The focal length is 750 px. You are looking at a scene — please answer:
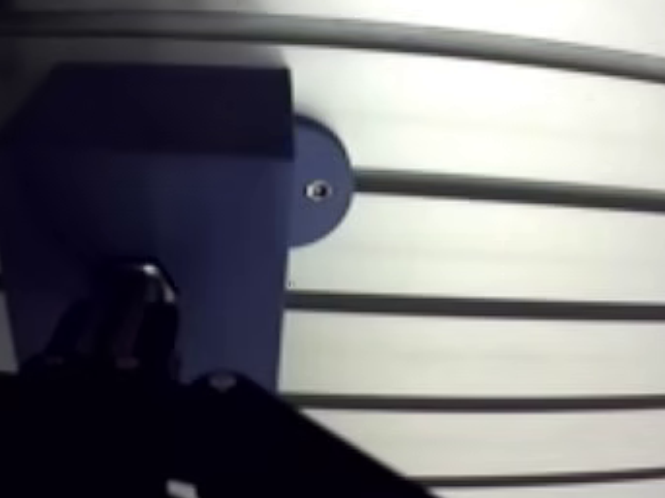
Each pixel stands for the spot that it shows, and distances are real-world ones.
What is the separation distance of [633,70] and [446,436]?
0.562ft

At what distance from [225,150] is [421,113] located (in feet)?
0.29

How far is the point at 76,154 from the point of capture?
0.16 meters

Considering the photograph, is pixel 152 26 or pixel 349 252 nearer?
pixel 152 26

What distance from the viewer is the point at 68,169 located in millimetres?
164

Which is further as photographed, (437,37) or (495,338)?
(495,338)

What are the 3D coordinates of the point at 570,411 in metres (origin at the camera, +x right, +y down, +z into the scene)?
(0.107, 0.072, 0.314)

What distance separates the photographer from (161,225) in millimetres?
173

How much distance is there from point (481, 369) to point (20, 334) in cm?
18.4

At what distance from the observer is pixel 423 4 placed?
21.9 centimetres

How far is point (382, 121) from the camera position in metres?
0.24

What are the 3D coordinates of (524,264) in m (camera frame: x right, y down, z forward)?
(0.071, 0.006, 0.270)

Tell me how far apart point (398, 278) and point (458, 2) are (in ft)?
0.33

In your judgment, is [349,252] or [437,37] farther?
[349,252]

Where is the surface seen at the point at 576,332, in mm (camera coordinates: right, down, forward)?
(100, 34, 290)

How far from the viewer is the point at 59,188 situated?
166 mm

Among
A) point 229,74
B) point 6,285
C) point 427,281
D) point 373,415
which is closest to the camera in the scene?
point 6,285

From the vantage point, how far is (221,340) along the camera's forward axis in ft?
0.62

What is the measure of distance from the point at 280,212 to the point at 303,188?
0.07 metres

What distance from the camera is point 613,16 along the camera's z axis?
22.3cm

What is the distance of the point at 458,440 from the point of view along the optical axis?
1.040 ft

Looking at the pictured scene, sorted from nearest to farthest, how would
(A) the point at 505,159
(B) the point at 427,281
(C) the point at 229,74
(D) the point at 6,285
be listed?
1. (D) the point at 6,285
2. (C) the point at 229,74
3. (A) the point at 505,159
4. (B) the point at 427,281

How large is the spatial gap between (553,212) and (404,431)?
11.5cm
